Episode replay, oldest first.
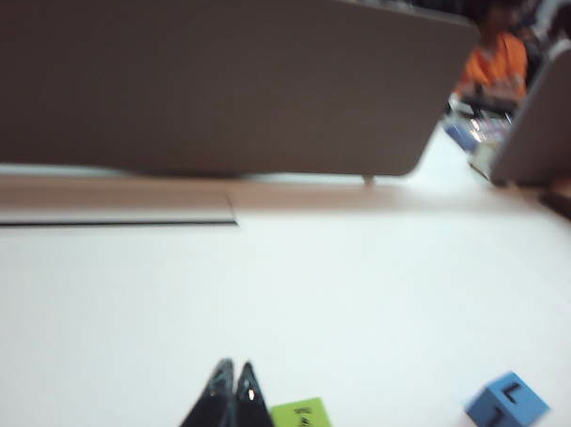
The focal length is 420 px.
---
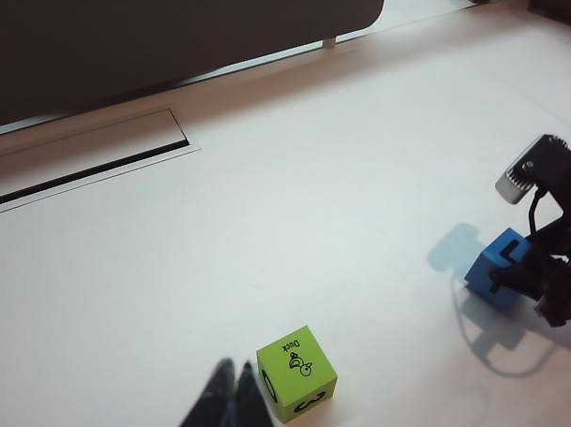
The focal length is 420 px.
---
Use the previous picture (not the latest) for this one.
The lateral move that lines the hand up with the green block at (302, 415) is 1.1 in to the right.
